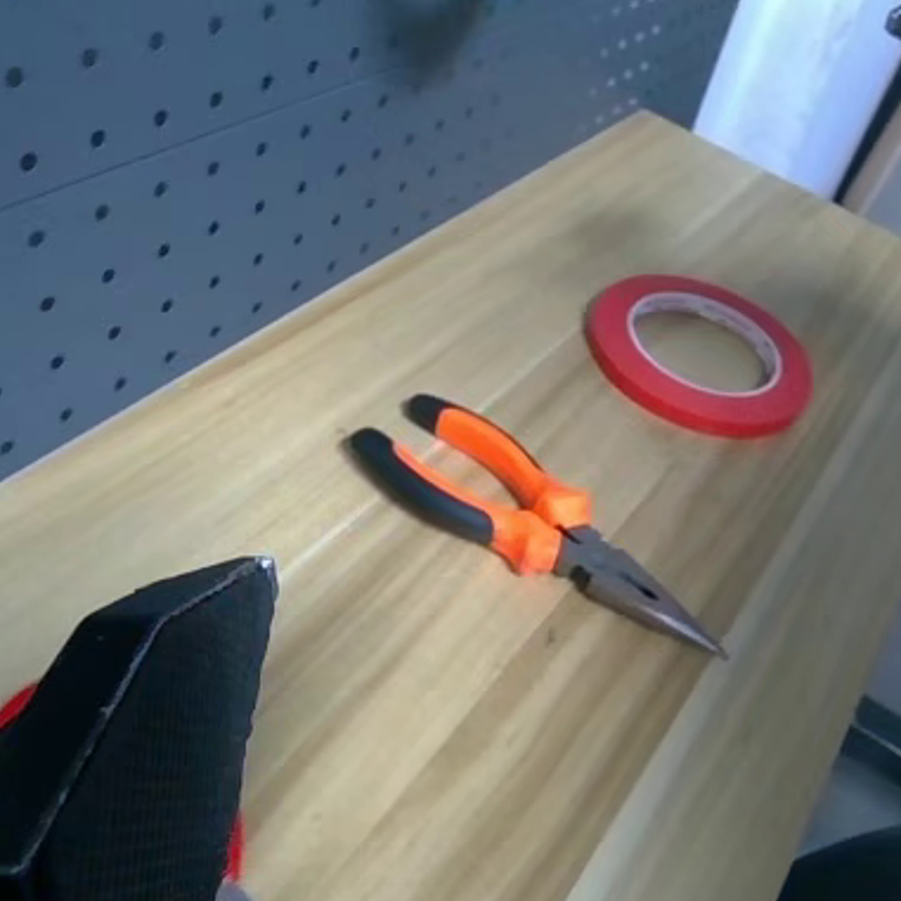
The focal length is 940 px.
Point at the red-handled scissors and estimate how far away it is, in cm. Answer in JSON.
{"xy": [545, 535], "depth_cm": 34.0}
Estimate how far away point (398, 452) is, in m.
0.352
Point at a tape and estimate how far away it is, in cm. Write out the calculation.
Position in the image: (755, 412)
Edge pixels: (593, 303), (803, 408)
Apparent span = √((803 - 593)² + (408 - 303)²) = 235 px
True span ≈ 11.3 cm
Distance = focal length · true span / apparent span = 940 · 11.3 / 235 = 45.2 cm
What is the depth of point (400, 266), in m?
0.460
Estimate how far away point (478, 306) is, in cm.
45.1
